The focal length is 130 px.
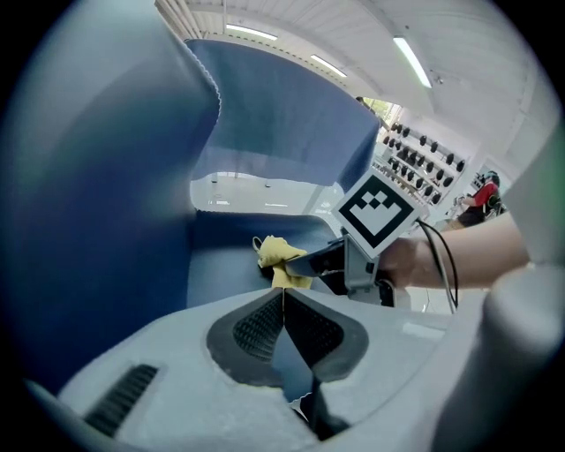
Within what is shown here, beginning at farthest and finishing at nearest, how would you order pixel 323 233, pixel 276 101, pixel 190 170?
pixel 323 233, pixel 276 101, pixel 190 170

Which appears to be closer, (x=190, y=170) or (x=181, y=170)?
(x=181, y=170)

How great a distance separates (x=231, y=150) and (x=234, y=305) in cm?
36.6

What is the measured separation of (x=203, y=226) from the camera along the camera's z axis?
0.842 ft

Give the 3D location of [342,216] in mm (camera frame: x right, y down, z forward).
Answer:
(55, -7, 119)

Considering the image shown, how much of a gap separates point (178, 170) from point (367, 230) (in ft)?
0.784

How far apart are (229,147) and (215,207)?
68.0 cm

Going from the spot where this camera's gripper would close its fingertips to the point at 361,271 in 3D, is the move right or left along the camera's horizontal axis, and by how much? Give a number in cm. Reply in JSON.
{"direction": "right", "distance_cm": 6.4}

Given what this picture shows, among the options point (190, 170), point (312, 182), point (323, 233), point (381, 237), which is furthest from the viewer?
point (312, 182)

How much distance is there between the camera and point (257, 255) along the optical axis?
256mm

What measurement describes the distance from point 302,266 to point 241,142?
0.333 metres

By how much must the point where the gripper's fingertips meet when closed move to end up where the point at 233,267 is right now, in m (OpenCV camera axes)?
(-0.097, 0.024, 0.113)

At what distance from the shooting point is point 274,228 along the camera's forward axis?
0.327m

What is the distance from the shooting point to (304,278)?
8.13 inches

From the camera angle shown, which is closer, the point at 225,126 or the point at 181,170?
the point at 181,170

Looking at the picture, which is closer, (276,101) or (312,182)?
(276,101)

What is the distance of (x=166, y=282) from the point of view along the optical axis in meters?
0.119

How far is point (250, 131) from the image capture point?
0.964ft

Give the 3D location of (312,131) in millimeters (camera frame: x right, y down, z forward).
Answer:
(82, -266, 333)

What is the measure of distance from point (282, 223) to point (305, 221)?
0.081 metres

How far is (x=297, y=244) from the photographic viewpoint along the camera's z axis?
31.4cm

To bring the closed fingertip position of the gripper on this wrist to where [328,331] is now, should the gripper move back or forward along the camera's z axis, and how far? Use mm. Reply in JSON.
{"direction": "back", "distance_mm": 50}

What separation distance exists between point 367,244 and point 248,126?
35.4cm

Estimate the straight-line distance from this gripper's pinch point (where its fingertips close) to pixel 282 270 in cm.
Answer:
10.9

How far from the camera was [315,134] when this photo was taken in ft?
1.129

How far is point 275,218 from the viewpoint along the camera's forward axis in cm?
35.6

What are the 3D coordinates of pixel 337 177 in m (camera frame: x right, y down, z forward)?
(0.223, -0.192, 0.508)
